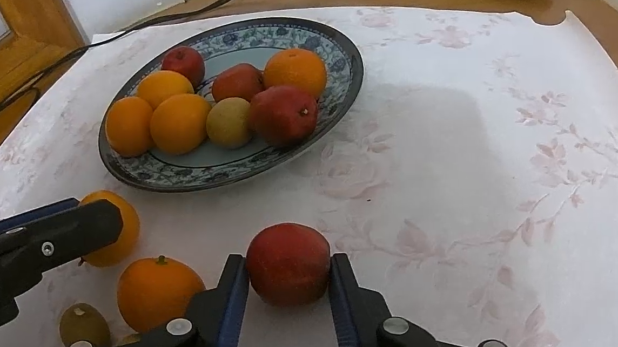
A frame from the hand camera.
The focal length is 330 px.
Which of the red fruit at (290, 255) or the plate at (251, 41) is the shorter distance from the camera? The red fruit
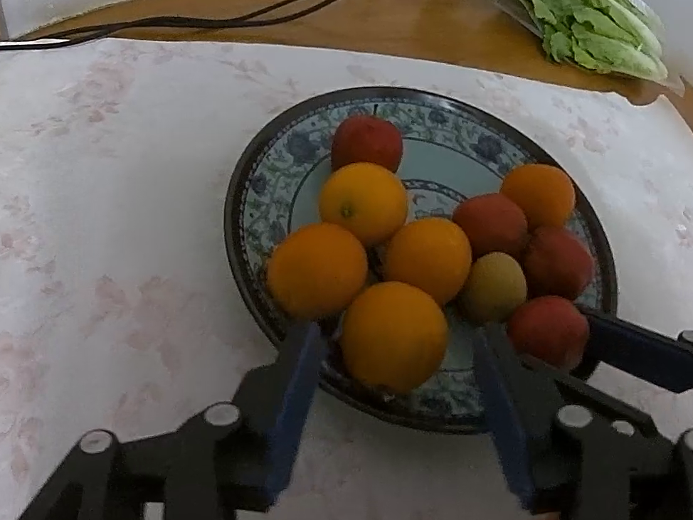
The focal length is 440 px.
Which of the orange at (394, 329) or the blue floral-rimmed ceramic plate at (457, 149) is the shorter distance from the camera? The orange
